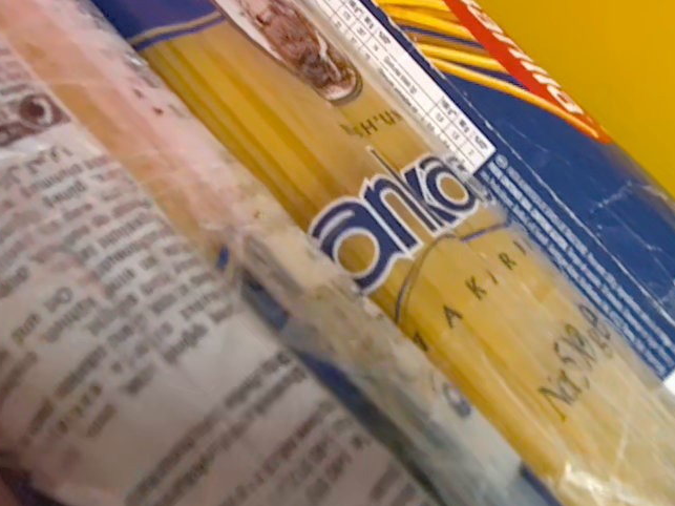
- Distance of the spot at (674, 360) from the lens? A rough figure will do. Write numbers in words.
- sixteen centimetres
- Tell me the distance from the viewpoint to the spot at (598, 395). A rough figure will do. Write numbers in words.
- fourteen centimetres
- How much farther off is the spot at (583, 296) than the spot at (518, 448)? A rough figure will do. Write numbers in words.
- four centimetres
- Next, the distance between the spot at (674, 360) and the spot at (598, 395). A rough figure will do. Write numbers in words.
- four centimetres
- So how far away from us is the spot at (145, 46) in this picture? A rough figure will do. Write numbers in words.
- fourteen centimetres
